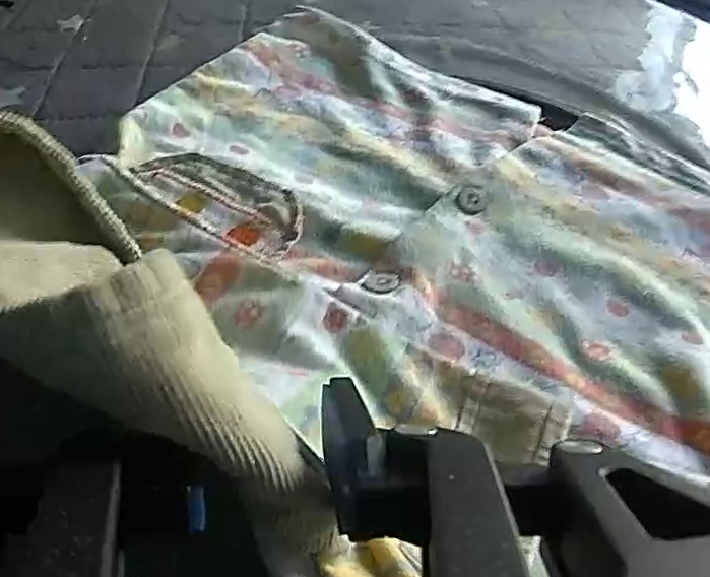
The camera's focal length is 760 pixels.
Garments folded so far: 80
Q1. Checking: how far is the shirt near x=474, y=261 from the point at x=689, y=244, in metres? Answer in JSON.
A1. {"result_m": 0.108}

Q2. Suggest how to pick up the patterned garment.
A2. Pinch a fold of fabric and lift gently.

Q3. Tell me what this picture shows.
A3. A black gripper is over a multicoloured patterned garment with buttons, with a ribbed yellowish-beige fabric item beside it on a dark quilted surface.

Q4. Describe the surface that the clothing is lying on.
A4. It is lying on a dark grey, quilted-looking fabric surface with a few pale star shapes.

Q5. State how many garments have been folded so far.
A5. 80 garments

